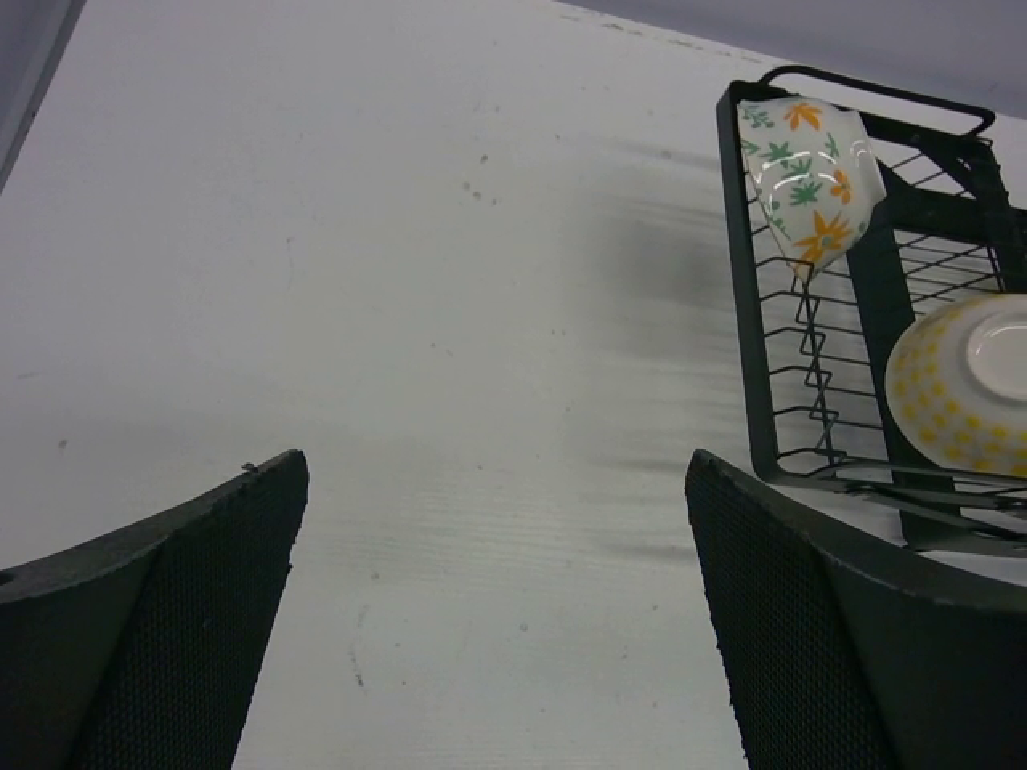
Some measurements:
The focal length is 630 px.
required jaw opening for the floral bowl seen at (811, 161) (centimetres):
7.0
